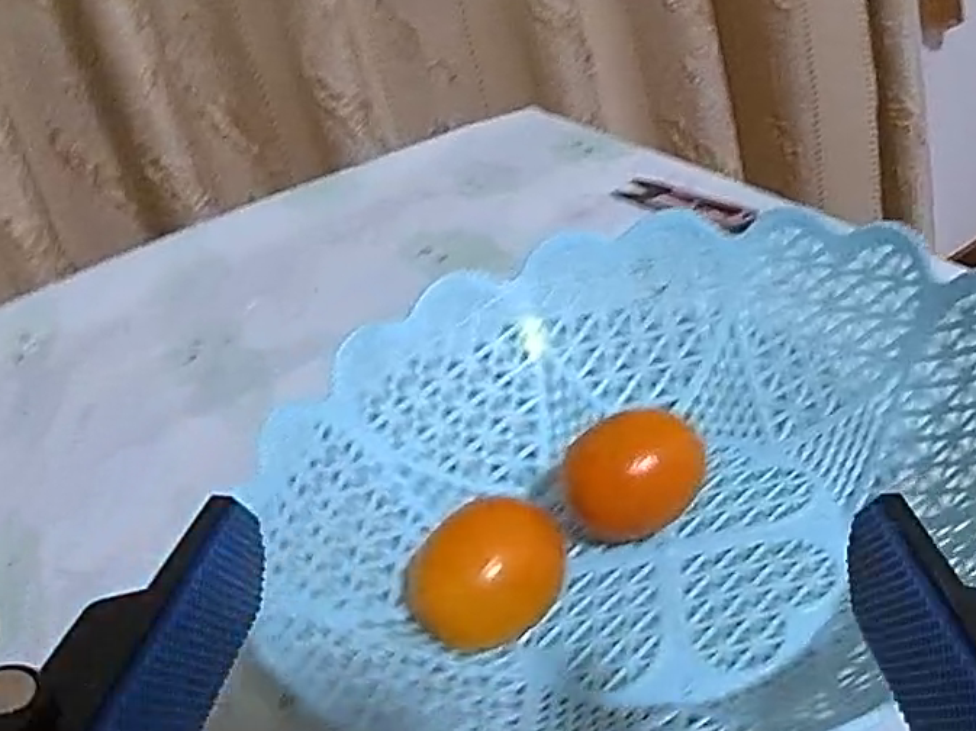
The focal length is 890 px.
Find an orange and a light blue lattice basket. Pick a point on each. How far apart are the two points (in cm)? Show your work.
Orange: pixel (488, 570), depth ≈ 21.4 cm
Light blue lattice basket: pixel (834, 374), depth ≈ 27.1 cm
Offset in the image plane ≈ 11.4 cm
Depth offset = 27.1 - 21.4 = 5.7 cm
Total distance = √(offset in the image plane² + depth offset²) = √(11.4² + 5.7²) = 12.7 cm
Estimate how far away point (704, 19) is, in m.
0.88
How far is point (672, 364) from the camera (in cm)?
30.3
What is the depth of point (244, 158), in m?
0.81
